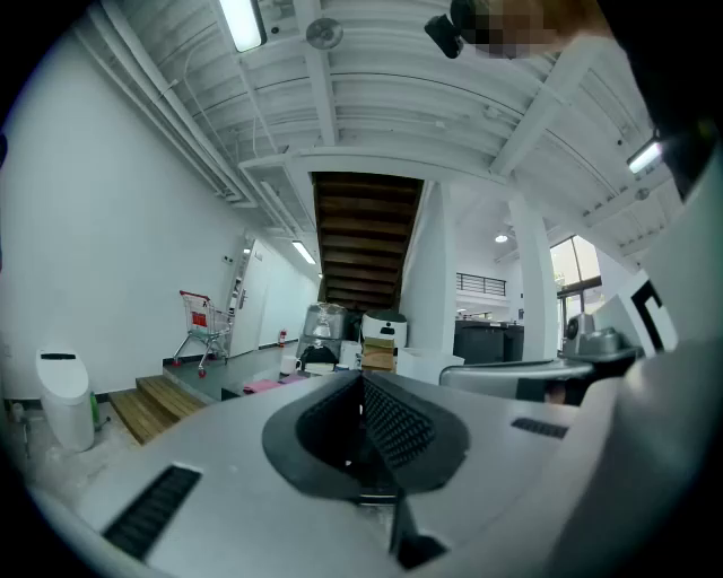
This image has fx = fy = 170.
A string stretched from the surface at <331, 195> to the surface at <246, 353> would measure 3.0m.
Looking through the camera, the surface at <301, 300> is about 5.2m away.
The photo places the surface at <445, 212> at a depth of 1.4m.
